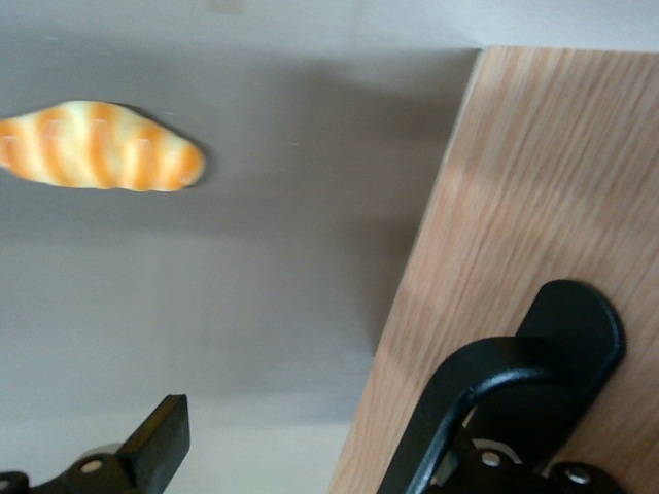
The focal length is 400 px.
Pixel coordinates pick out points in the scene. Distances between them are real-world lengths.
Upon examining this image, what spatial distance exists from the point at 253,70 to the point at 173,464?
0.27 metres

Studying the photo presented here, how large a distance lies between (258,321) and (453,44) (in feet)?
1.01

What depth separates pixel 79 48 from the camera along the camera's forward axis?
27.3cm

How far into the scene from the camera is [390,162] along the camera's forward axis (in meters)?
0.36

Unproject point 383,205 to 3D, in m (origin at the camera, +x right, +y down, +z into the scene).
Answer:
(0.048, -0.045, 0.375)

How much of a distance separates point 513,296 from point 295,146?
231 millimetres

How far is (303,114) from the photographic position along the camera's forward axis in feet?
1.06

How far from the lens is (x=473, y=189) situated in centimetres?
21.9

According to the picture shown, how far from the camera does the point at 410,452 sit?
13.5 centimetres

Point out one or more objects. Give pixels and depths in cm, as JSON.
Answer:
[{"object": "handle", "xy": [577, 325], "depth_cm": 11.7}]

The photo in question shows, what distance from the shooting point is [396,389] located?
23.8 cm

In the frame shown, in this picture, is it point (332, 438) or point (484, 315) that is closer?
point (484, 315)

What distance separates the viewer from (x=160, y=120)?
0.997 ft

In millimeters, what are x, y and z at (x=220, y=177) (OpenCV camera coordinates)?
(-93, -63, 333)

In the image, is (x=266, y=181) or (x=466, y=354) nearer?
(x=466, y=354)

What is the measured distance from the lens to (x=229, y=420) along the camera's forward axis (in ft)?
1.53

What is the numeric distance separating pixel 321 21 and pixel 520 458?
29.9cm

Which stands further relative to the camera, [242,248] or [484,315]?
[242,248]
